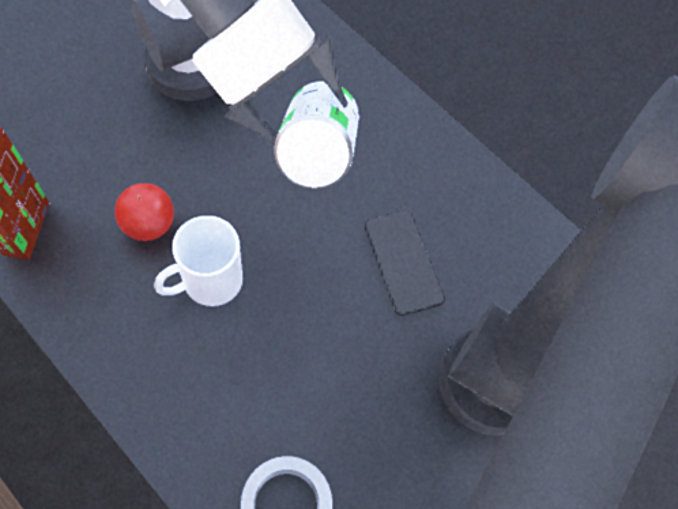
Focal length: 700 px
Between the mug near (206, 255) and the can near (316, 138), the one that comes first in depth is the can.
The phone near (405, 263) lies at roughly 38.5 in from the camera.
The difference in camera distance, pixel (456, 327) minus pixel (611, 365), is 20.1 in.
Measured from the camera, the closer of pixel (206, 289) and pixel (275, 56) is pixel (275, 56).
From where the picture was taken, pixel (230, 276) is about 34.5 in away.
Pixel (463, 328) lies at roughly 37.6 in from the camera.
